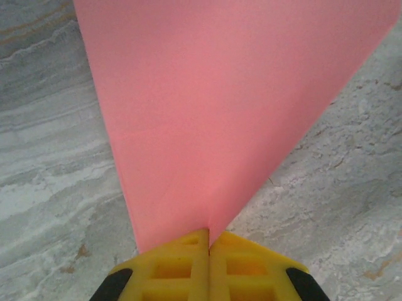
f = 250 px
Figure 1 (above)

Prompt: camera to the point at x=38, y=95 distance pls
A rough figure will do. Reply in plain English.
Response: That's 8 cm.

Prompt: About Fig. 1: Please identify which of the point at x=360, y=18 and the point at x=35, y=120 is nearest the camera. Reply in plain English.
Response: the point at x=35, y=120

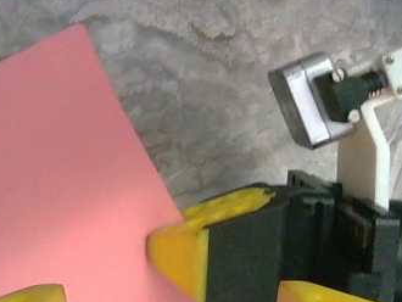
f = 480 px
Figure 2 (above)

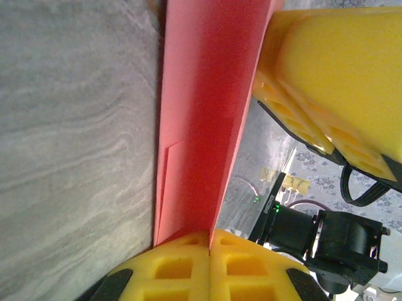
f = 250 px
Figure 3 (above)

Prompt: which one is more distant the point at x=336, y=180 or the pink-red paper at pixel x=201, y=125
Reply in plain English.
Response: The point at x=336, y=180 lies farther out.

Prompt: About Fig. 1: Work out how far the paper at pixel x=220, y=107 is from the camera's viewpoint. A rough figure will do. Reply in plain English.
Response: Looks like 10 cm.

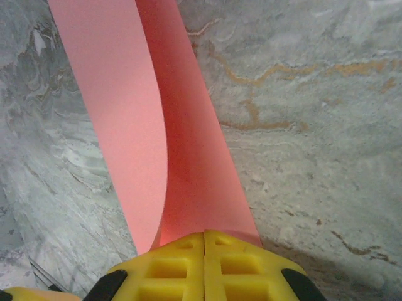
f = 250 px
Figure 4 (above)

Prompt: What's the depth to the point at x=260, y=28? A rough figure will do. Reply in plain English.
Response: It's 7 cm away.

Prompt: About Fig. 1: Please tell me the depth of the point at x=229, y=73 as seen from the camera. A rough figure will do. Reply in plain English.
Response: 10 cm.

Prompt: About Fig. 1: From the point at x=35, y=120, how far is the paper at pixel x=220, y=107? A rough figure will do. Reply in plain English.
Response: Straight line: 6 cm.

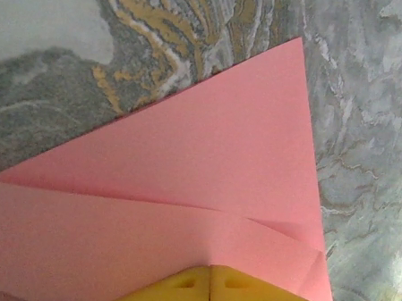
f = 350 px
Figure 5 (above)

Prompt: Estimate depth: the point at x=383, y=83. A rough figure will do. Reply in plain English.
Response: About 14 cm from the camera.

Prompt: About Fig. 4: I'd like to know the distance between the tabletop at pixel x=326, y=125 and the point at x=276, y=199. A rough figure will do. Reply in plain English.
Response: I get 3 cm.

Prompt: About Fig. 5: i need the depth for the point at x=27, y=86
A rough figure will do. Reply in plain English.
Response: Depth: 5 cm.

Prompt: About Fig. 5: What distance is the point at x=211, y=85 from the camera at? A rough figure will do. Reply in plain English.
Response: Approximately 7 cm.

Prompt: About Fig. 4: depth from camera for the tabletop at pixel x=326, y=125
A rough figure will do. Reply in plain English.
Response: Estimated at 7 cm.

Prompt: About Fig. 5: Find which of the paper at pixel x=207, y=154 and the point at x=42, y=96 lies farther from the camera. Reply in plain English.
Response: The farther one is the paper at pixel x=207, y=154.

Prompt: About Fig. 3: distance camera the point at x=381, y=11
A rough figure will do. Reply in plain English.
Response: The camera is 5 cm from the point at x=381, y=11.

